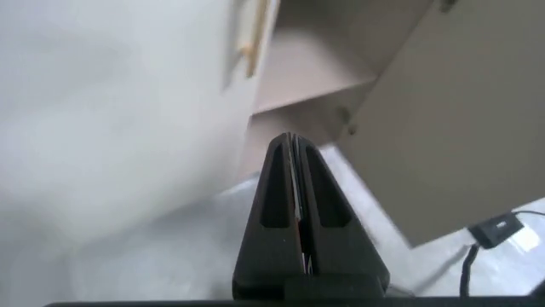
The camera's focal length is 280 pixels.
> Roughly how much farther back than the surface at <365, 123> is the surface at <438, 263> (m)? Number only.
0.153
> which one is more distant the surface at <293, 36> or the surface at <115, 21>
surface at <293, 36>
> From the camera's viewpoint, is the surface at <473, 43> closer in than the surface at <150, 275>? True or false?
True.
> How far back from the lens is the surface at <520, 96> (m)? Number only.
0.483
